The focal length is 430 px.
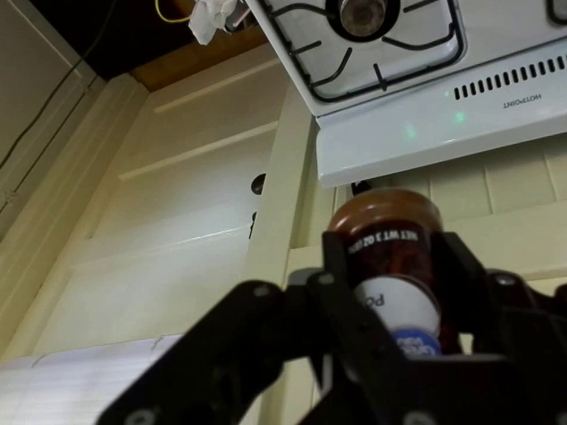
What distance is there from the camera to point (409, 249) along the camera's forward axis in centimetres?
14.2

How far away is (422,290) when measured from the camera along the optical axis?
13.3 centimetres

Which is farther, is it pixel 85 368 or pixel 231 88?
pixel 231 88

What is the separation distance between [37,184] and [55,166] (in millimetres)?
87

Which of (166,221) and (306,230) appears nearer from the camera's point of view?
(306,230)

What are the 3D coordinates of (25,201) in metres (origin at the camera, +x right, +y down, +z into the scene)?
(-0.887, -0.037, 1.546)

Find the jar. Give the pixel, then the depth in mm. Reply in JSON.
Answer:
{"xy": [394, 254], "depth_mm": 140}

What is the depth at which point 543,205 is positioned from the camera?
563 millimetres

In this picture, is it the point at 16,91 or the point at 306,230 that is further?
the point at 16,91

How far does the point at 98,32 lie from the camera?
1.851m

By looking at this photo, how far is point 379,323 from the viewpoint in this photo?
0.097 metres

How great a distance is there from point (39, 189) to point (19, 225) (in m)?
0.168

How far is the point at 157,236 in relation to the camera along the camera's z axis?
1.188 metres

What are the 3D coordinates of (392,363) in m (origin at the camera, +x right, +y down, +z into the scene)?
(0.021, 0.030, 0.084)

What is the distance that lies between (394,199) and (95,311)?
1085mm

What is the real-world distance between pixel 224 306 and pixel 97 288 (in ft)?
3.776

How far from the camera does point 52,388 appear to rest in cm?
95.2

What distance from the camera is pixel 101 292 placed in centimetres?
113.4
